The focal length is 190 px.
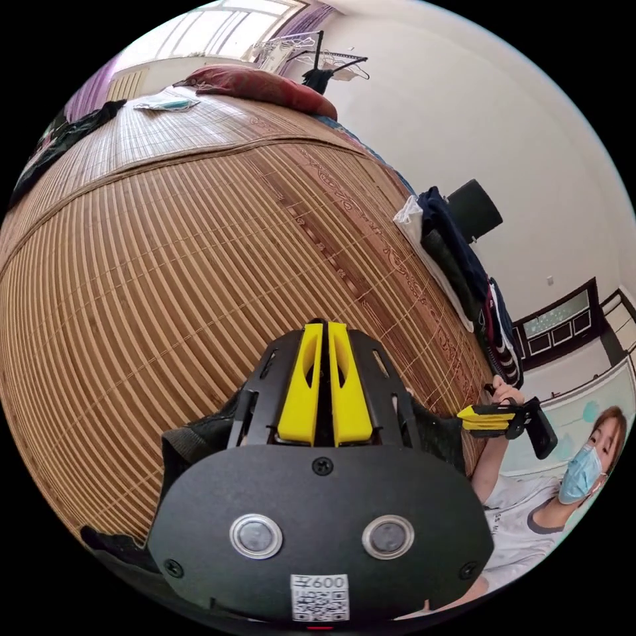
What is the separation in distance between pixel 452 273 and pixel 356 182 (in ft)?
0.984

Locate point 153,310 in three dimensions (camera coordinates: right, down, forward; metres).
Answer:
(-0.152, -0.012, 0.128)

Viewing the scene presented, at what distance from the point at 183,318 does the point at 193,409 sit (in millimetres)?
81

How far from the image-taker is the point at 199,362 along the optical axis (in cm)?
14.1

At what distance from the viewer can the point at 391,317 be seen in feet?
0.922

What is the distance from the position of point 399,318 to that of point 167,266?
12.47 inches

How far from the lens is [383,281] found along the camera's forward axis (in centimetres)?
28.3

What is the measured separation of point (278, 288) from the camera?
0.209 meters

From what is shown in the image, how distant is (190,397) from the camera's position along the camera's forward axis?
127mm

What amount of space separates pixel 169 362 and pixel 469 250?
0.622 m

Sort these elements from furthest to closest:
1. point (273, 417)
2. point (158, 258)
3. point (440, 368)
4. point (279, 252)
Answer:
1. point (440, 368)
2. point (279, 252)
3. point (158, 258)
4. point (273, 417)

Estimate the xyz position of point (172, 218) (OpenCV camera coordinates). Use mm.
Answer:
(-172, -121, 155)

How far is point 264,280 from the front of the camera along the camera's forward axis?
20.3cm

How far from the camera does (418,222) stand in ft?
1.180

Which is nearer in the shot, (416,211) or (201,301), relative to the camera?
(201,301)

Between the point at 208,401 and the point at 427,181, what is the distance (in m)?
2.997

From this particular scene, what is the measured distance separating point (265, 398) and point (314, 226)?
25.9 centimetres

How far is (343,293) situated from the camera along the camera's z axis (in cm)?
25.8

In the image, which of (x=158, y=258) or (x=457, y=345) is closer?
(x=158, y=258)

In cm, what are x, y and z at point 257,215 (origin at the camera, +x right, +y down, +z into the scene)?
(-8.7, -14.7, 22.2)

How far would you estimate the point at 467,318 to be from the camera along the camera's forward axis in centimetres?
40.5

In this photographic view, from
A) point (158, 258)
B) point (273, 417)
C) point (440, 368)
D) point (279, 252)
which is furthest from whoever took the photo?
point (440, 368)
